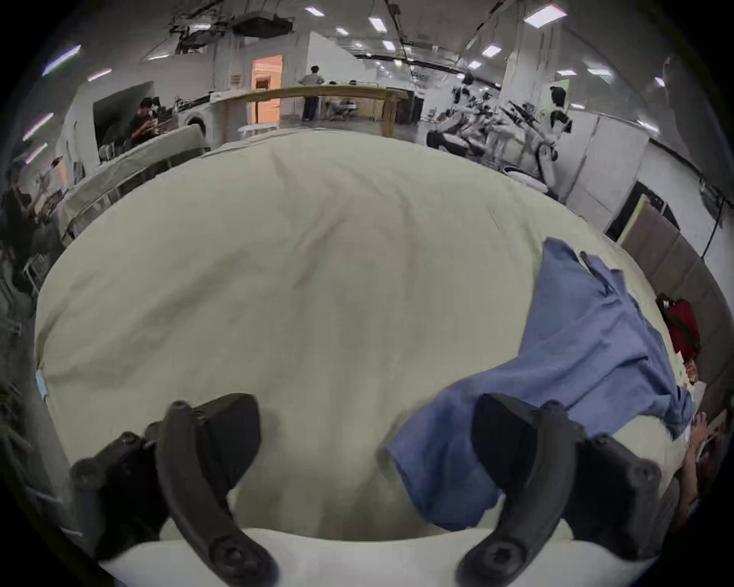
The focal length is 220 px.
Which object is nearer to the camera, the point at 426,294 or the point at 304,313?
the point at 304,313

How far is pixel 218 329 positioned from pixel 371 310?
0.347 feet

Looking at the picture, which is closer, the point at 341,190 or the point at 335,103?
the point at 341,190

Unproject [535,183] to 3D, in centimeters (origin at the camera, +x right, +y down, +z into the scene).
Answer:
(180.0, -118.5, 165.9)

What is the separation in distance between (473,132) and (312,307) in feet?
17.256

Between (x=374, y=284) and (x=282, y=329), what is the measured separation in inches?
2.91

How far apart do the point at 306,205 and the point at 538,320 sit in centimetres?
27.3

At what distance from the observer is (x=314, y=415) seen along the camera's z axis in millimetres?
98

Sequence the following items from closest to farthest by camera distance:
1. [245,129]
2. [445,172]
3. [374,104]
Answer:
[445,172]
[245,129]
[374,104]

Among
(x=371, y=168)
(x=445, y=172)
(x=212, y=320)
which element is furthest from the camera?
(x=445, y=172)

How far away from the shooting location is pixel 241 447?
0.064m

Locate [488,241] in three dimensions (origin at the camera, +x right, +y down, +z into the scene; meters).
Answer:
(0.150, -0.065, 0.238)

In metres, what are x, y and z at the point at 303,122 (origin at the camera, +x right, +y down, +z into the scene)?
(-1.706, -4.588, 4.477)

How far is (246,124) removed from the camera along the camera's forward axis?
5.580ft

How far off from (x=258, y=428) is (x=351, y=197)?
0.265m

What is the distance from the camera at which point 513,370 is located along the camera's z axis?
0.120 m

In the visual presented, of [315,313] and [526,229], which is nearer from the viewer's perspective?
[315,313]

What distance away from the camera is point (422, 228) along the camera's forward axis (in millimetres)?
231

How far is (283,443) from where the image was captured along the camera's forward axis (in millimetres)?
86

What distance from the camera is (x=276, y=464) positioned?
0.078 m

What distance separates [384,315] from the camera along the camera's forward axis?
145 millimetres

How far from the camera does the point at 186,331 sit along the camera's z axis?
11.6 cm

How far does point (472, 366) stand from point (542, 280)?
0.161 metres
